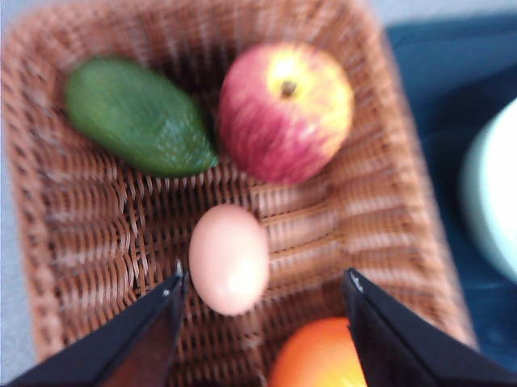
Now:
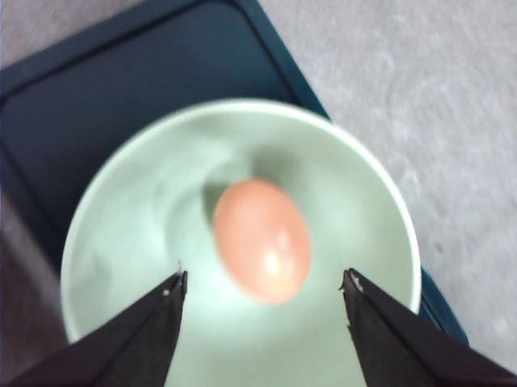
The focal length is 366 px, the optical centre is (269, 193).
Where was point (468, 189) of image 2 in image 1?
out of view
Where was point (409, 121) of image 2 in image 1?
out of view
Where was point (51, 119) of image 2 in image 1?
[428, 69]
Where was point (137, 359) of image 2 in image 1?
on the gripper
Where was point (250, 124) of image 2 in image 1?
out of view
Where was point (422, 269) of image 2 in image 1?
out of view
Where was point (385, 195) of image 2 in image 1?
out of view
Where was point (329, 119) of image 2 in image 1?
out of view
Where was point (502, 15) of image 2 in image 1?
out of view
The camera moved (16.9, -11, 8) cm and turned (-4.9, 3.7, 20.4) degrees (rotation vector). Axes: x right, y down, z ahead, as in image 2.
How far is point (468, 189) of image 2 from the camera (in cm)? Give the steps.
In image 1: out of view, so can't triangulate
Depth ≈ 22.8 cm
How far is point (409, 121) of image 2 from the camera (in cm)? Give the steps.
In image 1: out of view, so can't triangulate
Depth ≈ 22.5 cm
